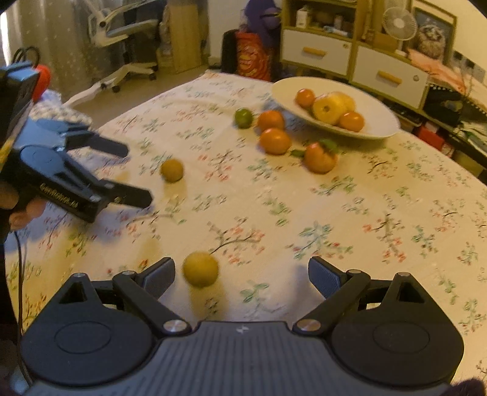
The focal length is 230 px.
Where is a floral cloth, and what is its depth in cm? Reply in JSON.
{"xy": [394, 206], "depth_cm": 21.0}
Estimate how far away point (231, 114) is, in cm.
34.0
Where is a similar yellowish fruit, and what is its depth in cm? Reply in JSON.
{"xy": [200, 266], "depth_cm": 15.6}
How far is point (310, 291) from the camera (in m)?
0.158
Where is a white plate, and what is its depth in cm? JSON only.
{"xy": [383, 124], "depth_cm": 29.0}
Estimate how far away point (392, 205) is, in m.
0.213
